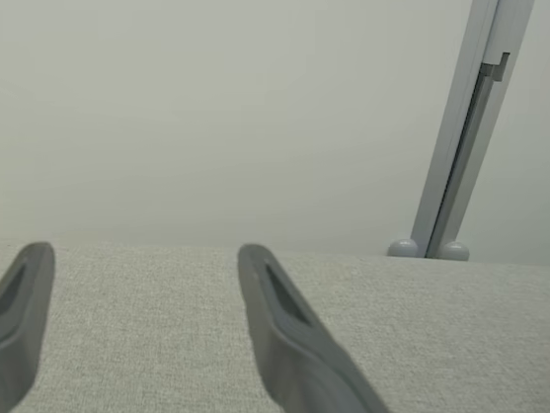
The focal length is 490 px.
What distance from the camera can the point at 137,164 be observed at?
2.220 ft

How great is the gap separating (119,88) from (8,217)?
282 mm

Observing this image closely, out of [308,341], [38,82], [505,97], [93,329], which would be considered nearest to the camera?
[308,341]

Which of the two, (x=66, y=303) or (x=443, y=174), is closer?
(x=66, y=303)

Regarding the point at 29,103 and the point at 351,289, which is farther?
the point at 29,103

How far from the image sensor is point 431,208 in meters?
0.745

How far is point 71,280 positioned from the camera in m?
0.350

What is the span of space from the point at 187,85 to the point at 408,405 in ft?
1.597

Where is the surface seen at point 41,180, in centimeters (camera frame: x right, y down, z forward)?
(-34.5, -4.1, 67.4)

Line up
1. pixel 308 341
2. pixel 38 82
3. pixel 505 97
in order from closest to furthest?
pixel 308 341 → pixel 38 82 → pixel 505 97

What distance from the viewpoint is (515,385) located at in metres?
0.300

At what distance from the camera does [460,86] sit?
0.675 metres

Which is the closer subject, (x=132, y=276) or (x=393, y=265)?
(x=132, y=276)

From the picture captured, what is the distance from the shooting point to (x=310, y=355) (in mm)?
77

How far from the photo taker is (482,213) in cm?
75.5

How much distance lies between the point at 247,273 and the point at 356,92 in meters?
0.596

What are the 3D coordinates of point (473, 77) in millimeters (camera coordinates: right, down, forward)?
(240, -159, 673)

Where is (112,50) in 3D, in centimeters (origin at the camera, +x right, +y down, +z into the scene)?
(-20.9, -20.4, 60.8)

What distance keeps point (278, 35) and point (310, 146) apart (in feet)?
0.499

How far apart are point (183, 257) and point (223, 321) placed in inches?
3.93

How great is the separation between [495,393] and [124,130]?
53.1 centimetres

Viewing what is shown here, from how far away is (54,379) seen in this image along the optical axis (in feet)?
0.819

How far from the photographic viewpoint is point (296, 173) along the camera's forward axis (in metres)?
0.701
